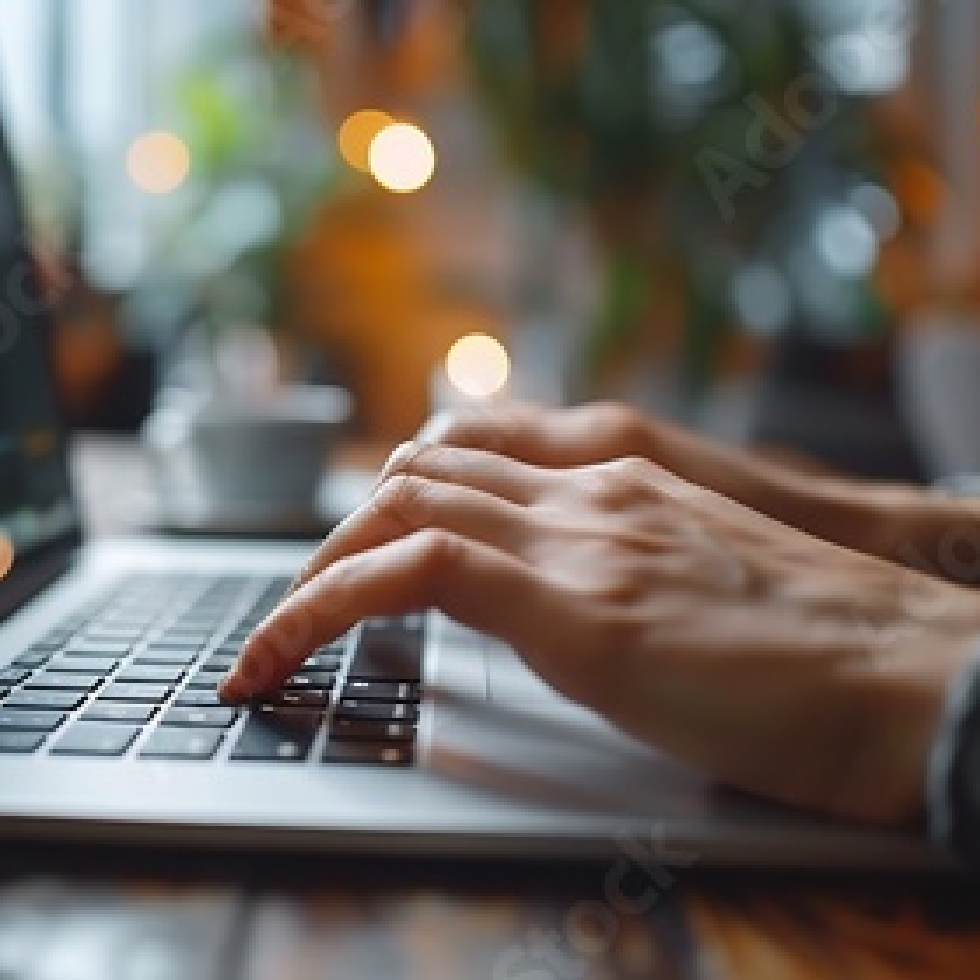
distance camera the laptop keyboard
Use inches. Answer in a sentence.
The camera sees the laptop keyboard at a depth of 16.1 in.
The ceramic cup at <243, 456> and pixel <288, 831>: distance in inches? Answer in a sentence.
Measured point to point, the ceramic cup at <243, 456> and pixel <288, 831> are 16.1 in apart.
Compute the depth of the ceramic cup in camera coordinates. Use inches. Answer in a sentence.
From where the picture was taken, the ceramic cup is about 28.3 in away.
